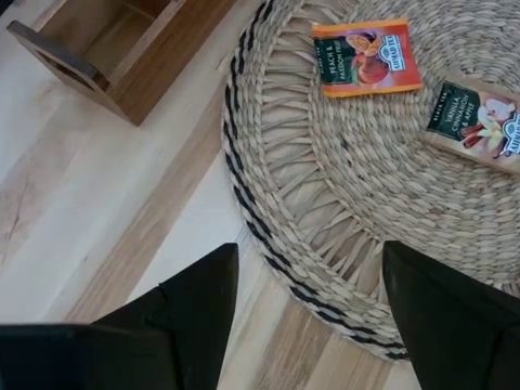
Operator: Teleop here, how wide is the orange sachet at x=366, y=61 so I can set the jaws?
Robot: 0.072 metres
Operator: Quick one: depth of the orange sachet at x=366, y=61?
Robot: 0.266 metres
